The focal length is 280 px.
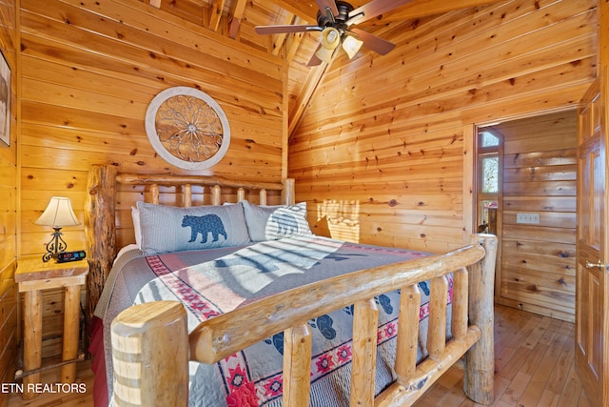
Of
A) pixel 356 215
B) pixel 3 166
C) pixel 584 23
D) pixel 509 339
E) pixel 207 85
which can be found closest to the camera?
pixel 3 166

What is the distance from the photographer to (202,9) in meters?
2.82

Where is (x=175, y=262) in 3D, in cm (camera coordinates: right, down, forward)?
(-76, 35, 164)

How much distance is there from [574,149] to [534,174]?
0.39m

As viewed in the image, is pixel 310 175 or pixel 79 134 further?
pixel 310 175

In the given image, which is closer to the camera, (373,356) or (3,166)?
(373,356)

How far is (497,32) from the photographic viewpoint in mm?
2398

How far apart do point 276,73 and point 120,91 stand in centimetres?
170

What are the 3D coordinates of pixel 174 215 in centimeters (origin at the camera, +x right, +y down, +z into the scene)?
(-95, 9, 204)

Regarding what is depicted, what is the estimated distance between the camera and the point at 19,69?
1946 mm

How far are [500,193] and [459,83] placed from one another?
1462mm

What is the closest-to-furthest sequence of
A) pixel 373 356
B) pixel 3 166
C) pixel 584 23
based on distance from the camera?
pixel 373 356 → pixel 3 166 → pixel 584 23

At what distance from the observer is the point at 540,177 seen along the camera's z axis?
2.97 meters

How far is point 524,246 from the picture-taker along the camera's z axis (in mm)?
3072

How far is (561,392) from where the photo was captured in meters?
1.71

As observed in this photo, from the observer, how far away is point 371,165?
337 cm

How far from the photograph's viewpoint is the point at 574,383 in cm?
179

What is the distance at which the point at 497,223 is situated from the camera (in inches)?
131

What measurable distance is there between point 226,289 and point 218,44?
2.71m

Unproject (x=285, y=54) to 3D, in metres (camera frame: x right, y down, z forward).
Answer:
(-0.23, -1.84, 3.45)

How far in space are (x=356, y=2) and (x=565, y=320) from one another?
366 cm

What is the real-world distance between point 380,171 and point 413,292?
7.78ft

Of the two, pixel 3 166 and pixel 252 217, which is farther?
pixel 252 217
